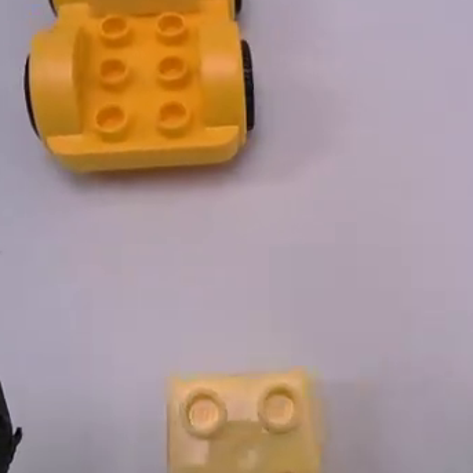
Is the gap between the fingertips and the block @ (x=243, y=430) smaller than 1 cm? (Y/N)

N.

